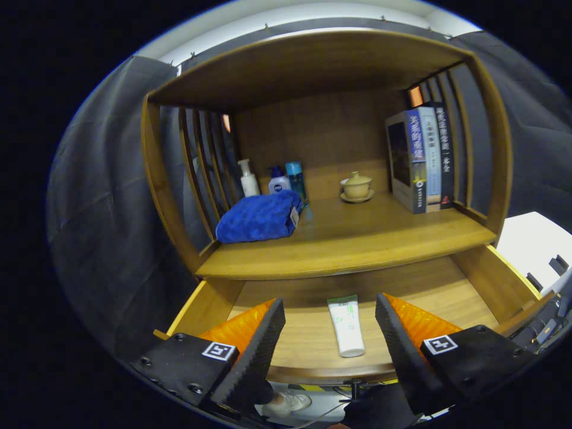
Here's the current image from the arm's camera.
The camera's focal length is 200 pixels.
further back: the spot at x=186, y=258 or the spot at x=379, y=250: the spot at x=186, y=258
camera-to-small white plastic tube @ x=347, y=325 distance: 23 centimeters
Distance (the wooden countertop @ x=358, y=238, the folded blue towel @ x=258, y=217): 20 centimeters
depth reading for the teal bottle @ x=296, y=179: 52 centimeters
the spot at x=469, y=121 depth (from camera): 20 centimeters
